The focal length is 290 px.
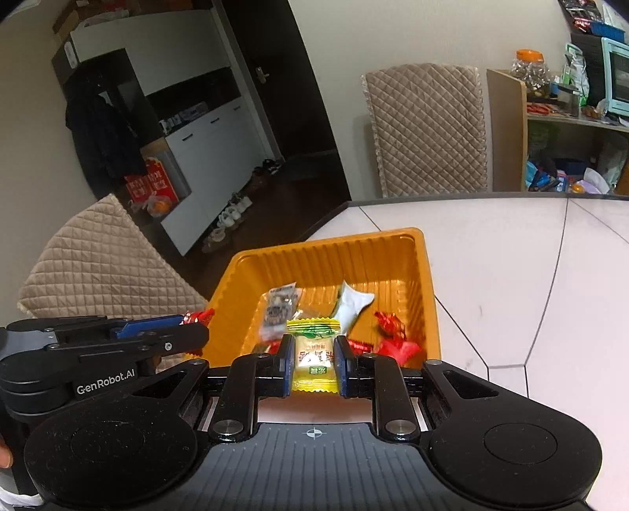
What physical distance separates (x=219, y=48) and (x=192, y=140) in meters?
1.162

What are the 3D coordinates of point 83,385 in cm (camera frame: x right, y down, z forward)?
(-10.2, 5.0, 9.2)

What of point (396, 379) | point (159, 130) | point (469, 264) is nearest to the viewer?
point (396, 379)

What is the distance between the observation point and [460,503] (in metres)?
0.033

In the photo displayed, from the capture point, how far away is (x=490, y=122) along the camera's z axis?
0.992 m

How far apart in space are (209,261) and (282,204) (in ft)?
2.525

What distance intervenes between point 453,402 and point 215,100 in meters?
2.955

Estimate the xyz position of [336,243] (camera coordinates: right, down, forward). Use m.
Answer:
(0.028, -0.037, 0.387)

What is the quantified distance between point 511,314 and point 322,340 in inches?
11.18

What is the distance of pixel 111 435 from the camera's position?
4.5 cm

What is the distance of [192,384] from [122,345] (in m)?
0.074

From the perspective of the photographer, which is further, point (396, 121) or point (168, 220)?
point (168, 220)

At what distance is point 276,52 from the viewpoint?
2301mm

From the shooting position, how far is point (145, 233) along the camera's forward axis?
1.960 metres

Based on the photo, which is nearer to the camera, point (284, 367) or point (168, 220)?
point (284, 367)

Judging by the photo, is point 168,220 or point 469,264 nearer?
point 469,264

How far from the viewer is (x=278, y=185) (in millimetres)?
2722

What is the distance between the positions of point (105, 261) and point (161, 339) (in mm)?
740

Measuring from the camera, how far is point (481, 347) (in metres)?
0.285

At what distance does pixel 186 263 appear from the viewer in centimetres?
207.9

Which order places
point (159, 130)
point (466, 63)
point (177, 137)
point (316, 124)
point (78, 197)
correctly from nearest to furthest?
point (466, 63)
point (78, 197)
point (159, 130)
point (177, 137)
point (316, 124)

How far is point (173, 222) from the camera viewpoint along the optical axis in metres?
1.951

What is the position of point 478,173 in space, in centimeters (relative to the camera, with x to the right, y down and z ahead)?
(62.8, -37.9, 96.0)
